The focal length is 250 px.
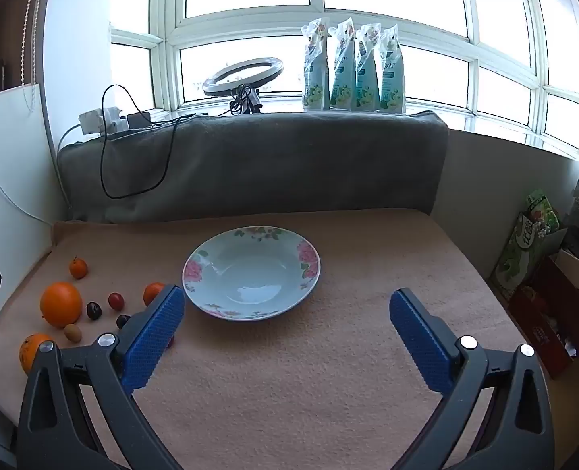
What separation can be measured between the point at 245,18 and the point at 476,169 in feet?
3.487

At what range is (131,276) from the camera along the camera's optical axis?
13.18 inches

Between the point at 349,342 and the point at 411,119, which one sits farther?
the point at 411,119

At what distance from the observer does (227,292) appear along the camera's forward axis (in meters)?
0.310

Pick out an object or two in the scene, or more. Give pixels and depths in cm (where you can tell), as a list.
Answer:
- grey padded ledge (252, 165): 38.6 cm
- ring light (243, 76)
- flowered plate (252, 274): 33.7 cm

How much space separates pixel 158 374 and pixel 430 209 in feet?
1.762

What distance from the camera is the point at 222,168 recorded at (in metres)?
0.382

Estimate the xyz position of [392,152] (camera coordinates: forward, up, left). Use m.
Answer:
(0.386, 0.141, -0.178)

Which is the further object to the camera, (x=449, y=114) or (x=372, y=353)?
(x=449, y=114)

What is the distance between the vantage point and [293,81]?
989 mm

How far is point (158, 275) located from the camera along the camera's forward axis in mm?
339

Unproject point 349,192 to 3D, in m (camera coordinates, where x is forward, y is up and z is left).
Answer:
(0.432, 0.076, -0.107)

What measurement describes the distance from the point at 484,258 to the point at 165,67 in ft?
4.760

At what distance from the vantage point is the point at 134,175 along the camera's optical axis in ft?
1.258

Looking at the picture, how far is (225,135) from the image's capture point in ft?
1.179

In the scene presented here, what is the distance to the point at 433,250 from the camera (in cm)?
35.8

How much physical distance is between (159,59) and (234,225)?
3.299 ft

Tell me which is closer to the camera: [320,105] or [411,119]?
[411,119]
